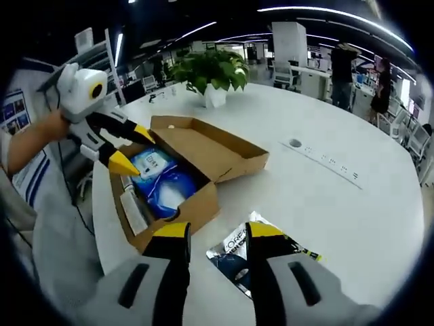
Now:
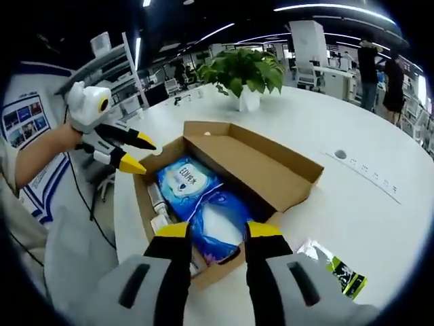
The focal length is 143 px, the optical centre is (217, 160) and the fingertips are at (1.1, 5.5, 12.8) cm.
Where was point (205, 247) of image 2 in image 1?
[158, 213]
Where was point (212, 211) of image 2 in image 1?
[167, 187]
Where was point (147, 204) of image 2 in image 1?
[119, 186]
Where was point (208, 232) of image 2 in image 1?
[162, 202]
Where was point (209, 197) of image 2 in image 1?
[166, 177]
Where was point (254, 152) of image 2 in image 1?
[209, 140]
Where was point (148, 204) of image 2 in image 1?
[119, 186]
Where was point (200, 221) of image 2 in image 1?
[157, 194]
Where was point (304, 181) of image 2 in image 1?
[242, 160]
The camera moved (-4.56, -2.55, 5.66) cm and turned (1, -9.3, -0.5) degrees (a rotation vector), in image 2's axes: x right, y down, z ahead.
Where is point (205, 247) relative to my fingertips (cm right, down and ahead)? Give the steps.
In image 1: (158, 213)
Lens distortion: too large to triangulate
Depth: about 17.2 cm
Right of the camera: about -1.7 cm
Down from the camera: about 12.0 cm
Offset = (right, down, depth) - fingertips = (-1.7, 12.0, 17.2) - (1.1, 5.5, 12.8) = (-2.8, 6.5, 4.4) cm
Is that point where the fingertips would close? no
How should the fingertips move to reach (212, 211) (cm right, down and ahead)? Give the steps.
In image 1: (167, 187)
Lens distortion: small
Corrected for the turn = (167, 187) rotated by (-1, 9.3, 0.5) degrees = (192, 188)
Disparity in y = 188 - 211 = -23 px
Pixels from centre = 188 - 160 = 28 px
Depth = (focal length * move down - pixels from centre * move ahead) / disparity = (143 * (-2.55) - 28 * 5.66) / (-23) = (-364.65 - 158.48) / (-23) = -523.13 / (-23) = 22.7 cm
Right of the camera: about -0.8 cm
Down from the camera: about 8.4 cm
Offset = (right, down, depth) - fingertips = (-0.8, 8.4, 22.7) - (1.1, 5.5, 12.8) = (-1.9, 2.9, 9.9) cm
Is that point where the fingertips would close? no
